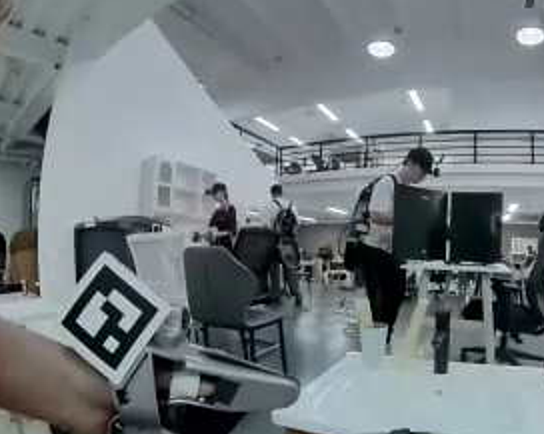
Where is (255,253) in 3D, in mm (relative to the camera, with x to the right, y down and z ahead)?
(-126, 253, 2289)

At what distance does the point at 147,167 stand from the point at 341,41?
4655 mm

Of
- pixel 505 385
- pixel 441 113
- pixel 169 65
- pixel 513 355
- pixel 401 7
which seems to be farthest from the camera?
pixel 441 113

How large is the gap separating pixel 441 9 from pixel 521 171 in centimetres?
328.7

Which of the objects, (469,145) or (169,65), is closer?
(169,65)

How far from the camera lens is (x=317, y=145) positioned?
7.191 meters

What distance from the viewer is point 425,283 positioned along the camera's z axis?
1.389 meters

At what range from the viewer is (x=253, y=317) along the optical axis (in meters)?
1.678

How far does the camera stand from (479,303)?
63.23 inches

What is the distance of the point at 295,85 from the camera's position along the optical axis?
7.009 meters

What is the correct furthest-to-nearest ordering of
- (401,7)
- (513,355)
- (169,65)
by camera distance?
1. (401,7)
2. (169,65)
3. (513,355)

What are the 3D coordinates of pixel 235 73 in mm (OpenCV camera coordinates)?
(-1018, -3364, 7584)

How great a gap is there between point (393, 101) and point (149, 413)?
23.347ft

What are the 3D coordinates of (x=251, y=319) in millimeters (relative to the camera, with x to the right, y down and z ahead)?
(-131, 525, 1623)

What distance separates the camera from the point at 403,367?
0.679m

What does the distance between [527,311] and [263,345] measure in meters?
2.019

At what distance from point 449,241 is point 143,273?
187.3 cm

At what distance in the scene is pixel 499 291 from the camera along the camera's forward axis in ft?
4.213

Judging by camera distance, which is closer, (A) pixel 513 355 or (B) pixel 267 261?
(A) pixel 513 355

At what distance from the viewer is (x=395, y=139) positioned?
623.7cm

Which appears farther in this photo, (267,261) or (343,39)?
(343,39)

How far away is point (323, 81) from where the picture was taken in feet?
22.003

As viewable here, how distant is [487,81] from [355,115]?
2921 millimetres
